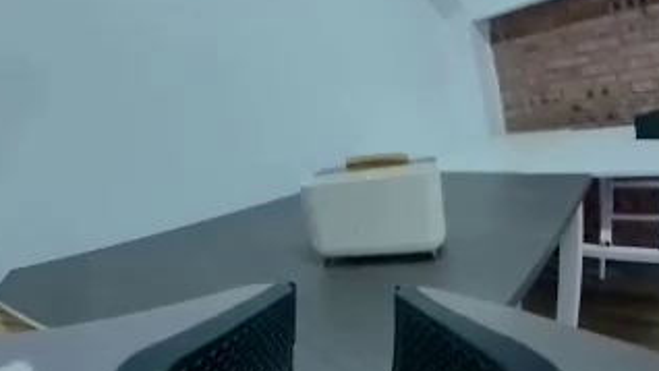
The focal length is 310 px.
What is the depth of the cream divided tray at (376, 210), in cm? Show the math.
Physical size ≈ 18.9 cm
Opposite edges: (306, 210), (442, 202)
Size in pixels = √((442 - 306)² + (210 - 202)²) = 136 px
Distance = focal length · physical size / size in pixels = 310 · 18.9 / 136 = 43.1 cm
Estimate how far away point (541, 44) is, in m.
1.47
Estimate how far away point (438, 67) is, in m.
1.60
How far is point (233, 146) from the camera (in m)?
0.89
